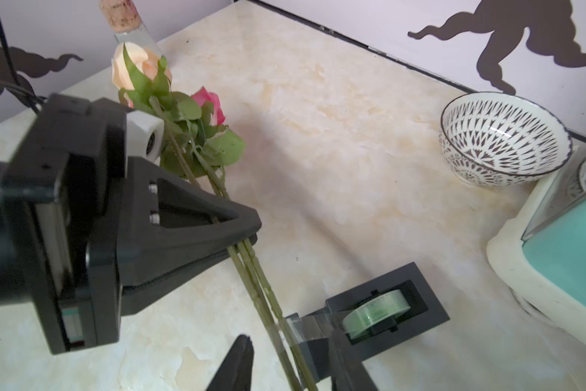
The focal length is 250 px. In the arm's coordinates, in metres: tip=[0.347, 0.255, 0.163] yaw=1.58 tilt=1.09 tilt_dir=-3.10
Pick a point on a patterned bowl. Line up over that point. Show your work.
Patterned bowl: pixel (504, 140)
Going straight down, the gripper lands at: (295, 357)
Error right in the image ≈ 0.246 m
Error up in the image ≈ 0.218 m
Image right, in the arm's axes = (cos(yaw), sin(yaw)) = (cos(1.58), sin(1.58)) = (-0.009, 1.000)
Image up, in the arm's axes = (-sin(yaw), cos(yaw)) = (-1.000, -0.009)
Move = error right · image right + error up · image up = 0.246 · (-0.009, 1.000) + 0.218 · (-1.000, -0.009) = (-0.220, 0.244) m
Target = tip + move = (0.347, 0.255) + (-0.220, 0.244) = (0.127, 0.499) m
Distance to move = √((-0.220)² + 0.244²) = 0.329 m
Lined up already (within 0.02 m)? 0.329 ≥ 0.02, so no
